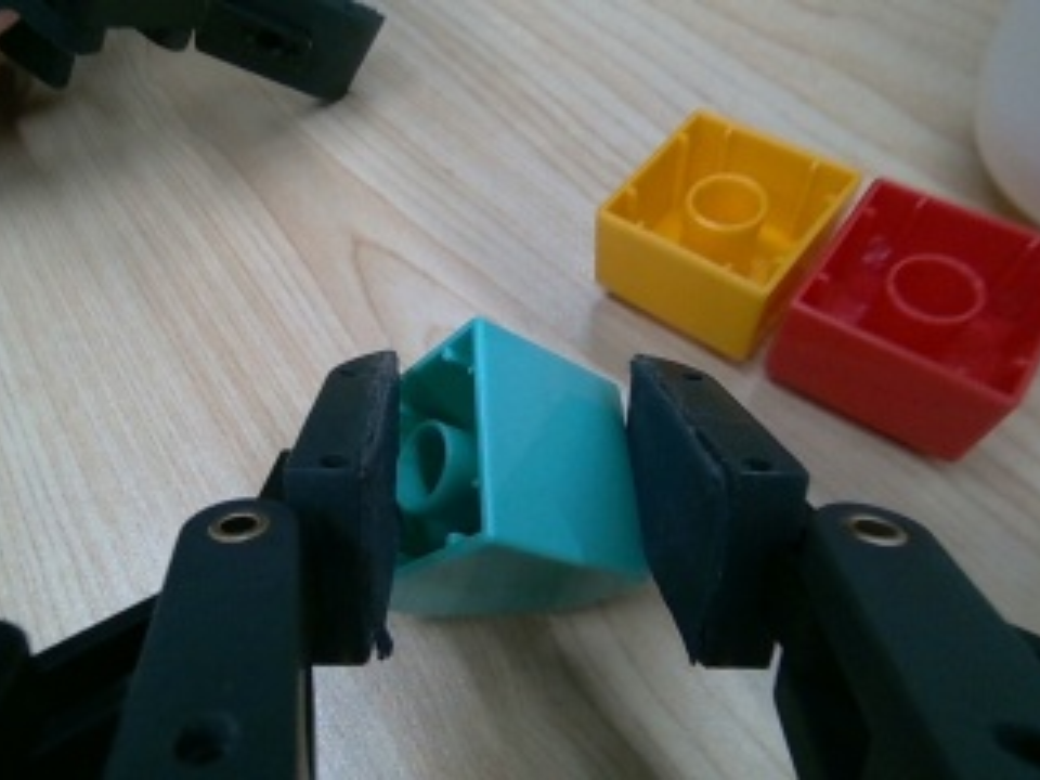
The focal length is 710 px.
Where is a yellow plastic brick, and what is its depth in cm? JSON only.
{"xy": [719, 219], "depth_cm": 12.5}
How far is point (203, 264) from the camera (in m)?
0.160
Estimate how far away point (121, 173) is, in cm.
18.2
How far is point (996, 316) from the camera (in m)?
0.109
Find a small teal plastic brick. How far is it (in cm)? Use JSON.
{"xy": [511, 476], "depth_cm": 8.1}
